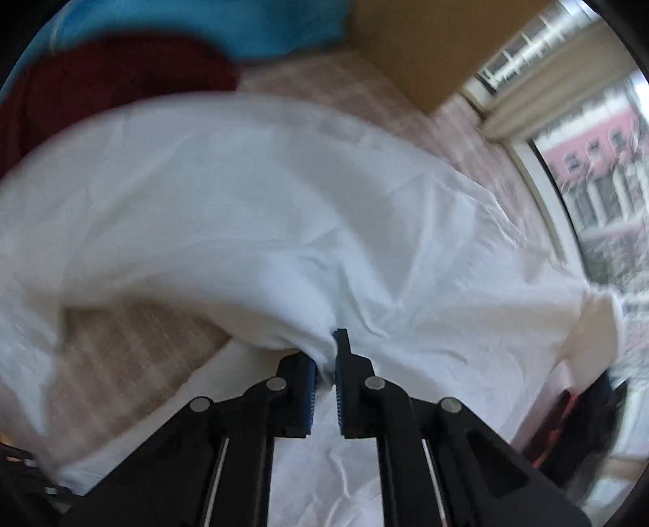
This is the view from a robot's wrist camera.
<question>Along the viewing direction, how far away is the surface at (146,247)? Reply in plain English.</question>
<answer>Looking through the camera, the surface at (146,247) is about 0.103 m away.</answer>
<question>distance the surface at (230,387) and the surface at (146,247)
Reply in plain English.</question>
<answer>From the surface at (230,387) to the surface at (146,247) it is 0.084 m.</answer>
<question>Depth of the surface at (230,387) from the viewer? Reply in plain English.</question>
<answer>The surface at (230,387) is at a depth of 0.112 m.</answer>
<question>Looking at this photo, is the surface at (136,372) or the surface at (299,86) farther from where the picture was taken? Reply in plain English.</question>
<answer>Between the surface at (136,372) and the surface at (299,86), the greater distance from the camera belongs to the surface at (299,86).</answer>
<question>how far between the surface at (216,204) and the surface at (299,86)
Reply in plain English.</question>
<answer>The surface at (299,86) lies at a distance from the surface at (216,204) of about 0.122 m.</answer>
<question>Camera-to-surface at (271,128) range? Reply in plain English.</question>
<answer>Seen from the camera, the surface at (271,128) lies at a depth of 0.139 m.</answer>
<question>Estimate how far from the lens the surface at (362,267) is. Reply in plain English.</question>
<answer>The distance from the camera to the surface at (362,267) is 0.140 m.</answer>
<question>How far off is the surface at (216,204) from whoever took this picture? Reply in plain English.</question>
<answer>Measured from the camera, the surface at (216,204) is 0.120 m away.</answer>
